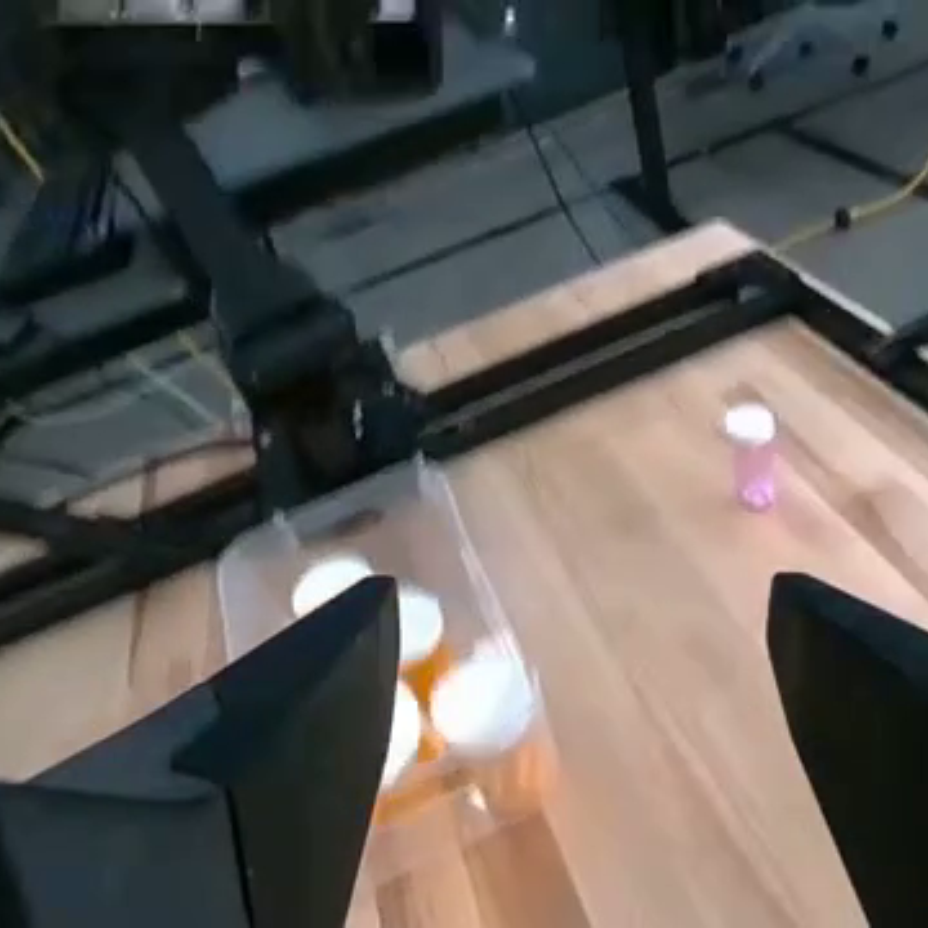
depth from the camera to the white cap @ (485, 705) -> That's 0.368 metres.
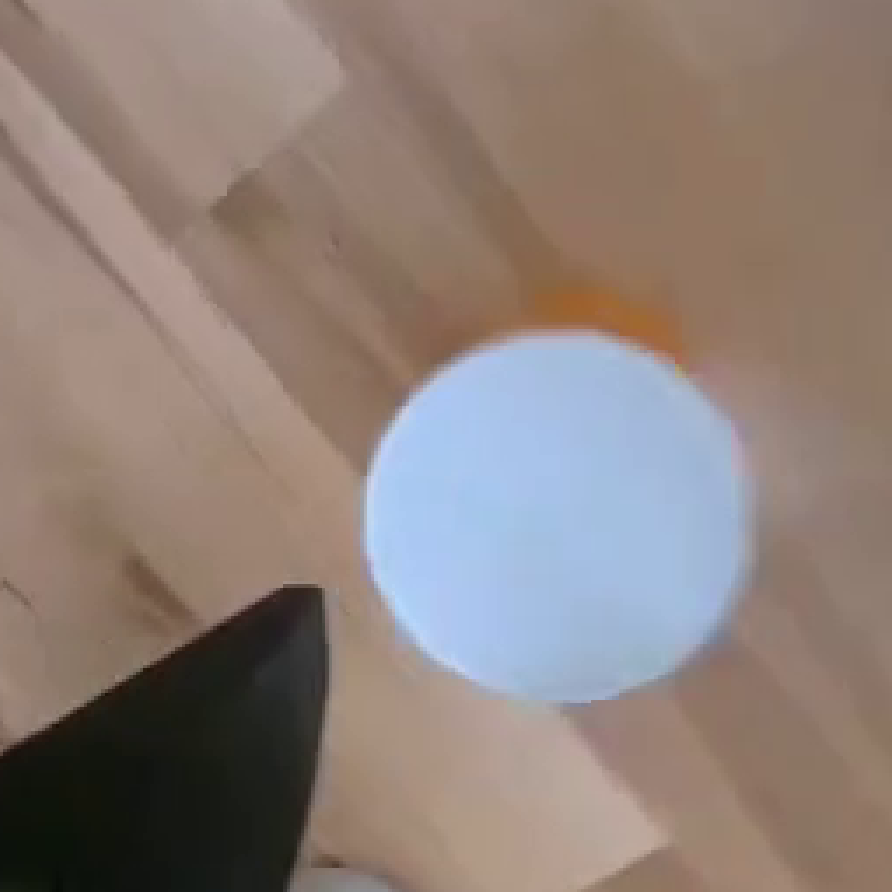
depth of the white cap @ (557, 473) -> That's 0.123 metres.
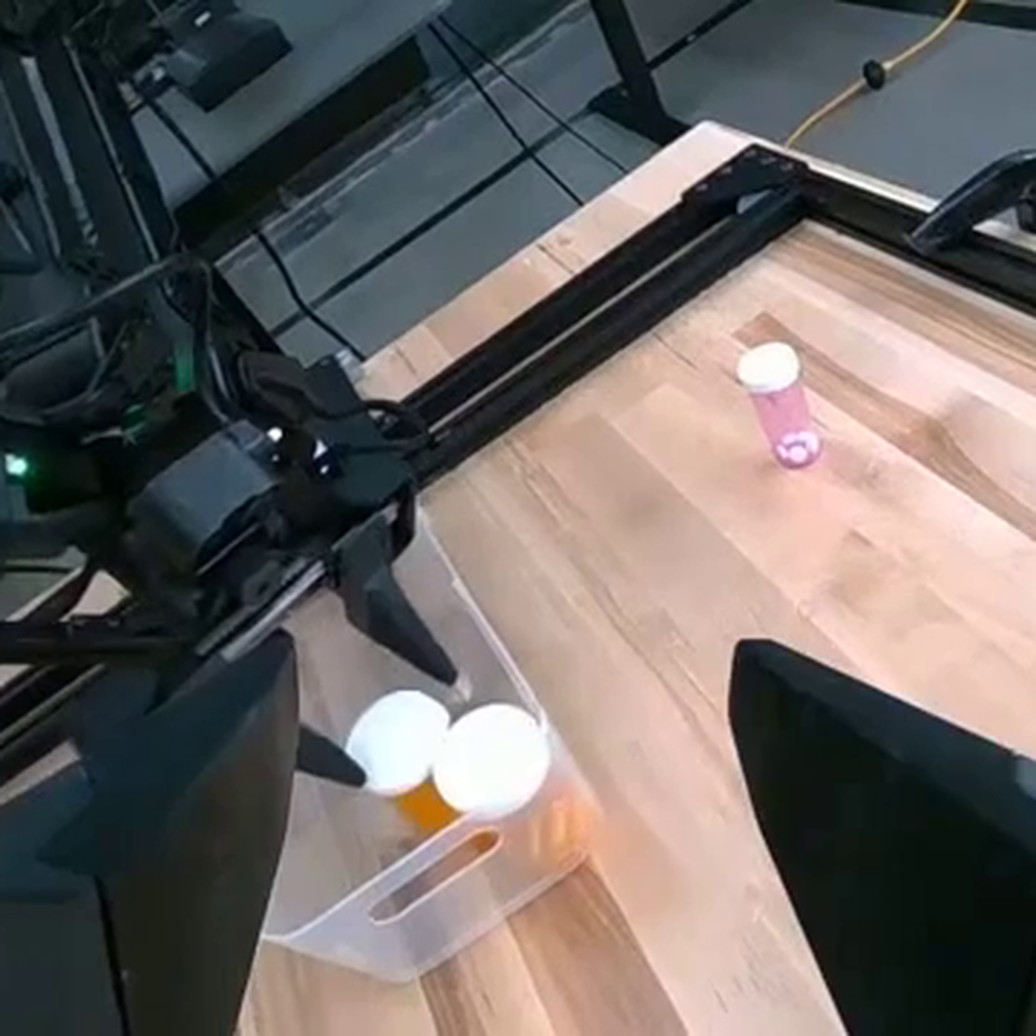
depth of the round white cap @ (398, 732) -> That's 0.372 metres.
